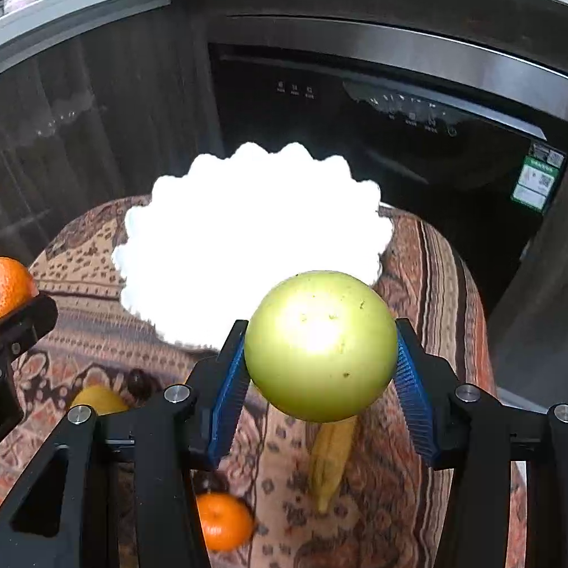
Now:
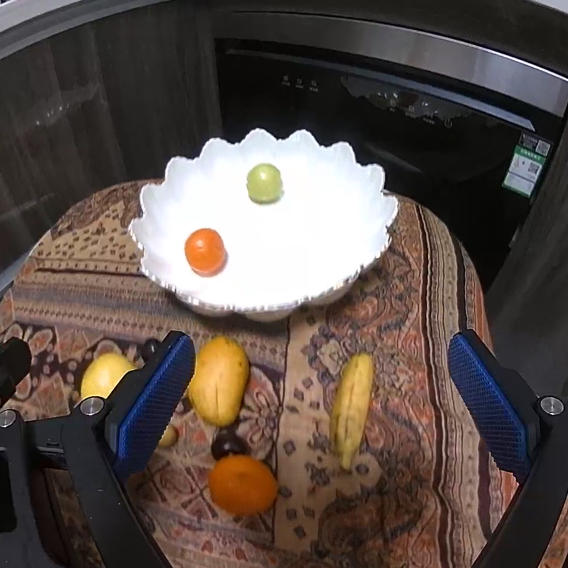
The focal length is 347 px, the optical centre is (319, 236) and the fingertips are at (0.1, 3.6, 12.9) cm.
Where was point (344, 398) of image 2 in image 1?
[324, 442]
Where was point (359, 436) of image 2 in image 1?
[337, 480]
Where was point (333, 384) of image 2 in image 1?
[316, 423]
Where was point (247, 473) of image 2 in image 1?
[224, 511]
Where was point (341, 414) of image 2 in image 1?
[319, 457]
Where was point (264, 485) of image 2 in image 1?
[242, 522]
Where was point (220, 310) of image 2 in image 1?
[196, 349]
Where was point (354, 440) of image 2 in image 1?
[331, 484]
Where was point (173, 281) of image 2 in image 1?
[151, 314]
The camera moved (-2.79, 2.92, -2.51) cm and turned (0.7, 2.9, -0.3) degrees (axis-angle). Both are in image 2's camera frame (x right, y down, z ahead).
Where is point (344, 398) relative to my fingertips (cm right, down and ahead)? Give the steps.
Same point in image 1: (324, 442)
Lens distortion: too large to triangulate
Depth ≈ 24.5 cm
Right of the camera ≈ 1.9 cm
Down from the camera ≈ 12.4 cm
From the fingertips = (right, down, depth) - fingertips = (1.9, 12.4, 24.5) - (0.1, 3.6, 12.9) = (1.8, 8.8, 11.6) cm
Between the fingers? no
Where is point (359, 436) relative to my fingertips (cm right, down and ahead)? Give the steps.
Same point in image 1: (337, 480)
Lens distortion: too large to triangulate
Depth ≈ 22.4 cm
Right of the camera ≈ 2.9 cm
Down from the camera ≈ 14.8 cm
From the fingertips = (right, down, depth) - fingertips = (2.9, 14.8, 22.4) - (0.1, 3.6, 12.9) = (2.8, 11.2, 9.5) cm
Between the fingers? no
